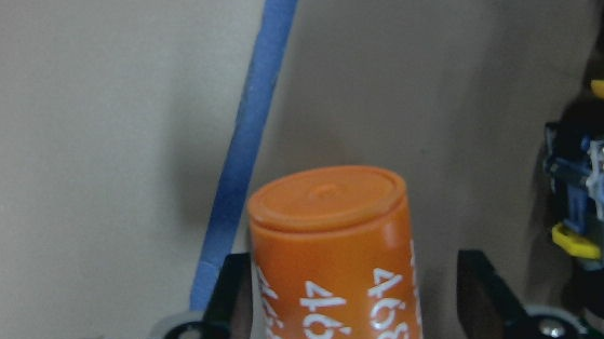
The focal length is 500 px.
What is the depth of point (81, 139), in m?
0.17
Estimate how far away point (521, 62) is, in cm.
16.6
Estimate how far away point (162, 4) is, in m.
0.16
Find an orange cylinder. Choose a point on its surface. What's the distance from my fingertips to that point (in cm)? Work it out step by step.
Where the fingertips would meet: pixel (351, 276), depth: about 16.0 cm
Orange cylinder: pixel (330, 227), depth: about 12.6 cm
Forward = object depth - fingertip depth = 12.6 - 16.0 = -3.4 cm
Right of the fingertips: about -0.8 cm
Down from the fingertips: about -2.5 cm
Total distance = sqrt(forward^2 + right^2 + down^2) = sqrt((-3.4)^2 + (-0.8)^2 + (-2.5)^2) = 4.3 cm
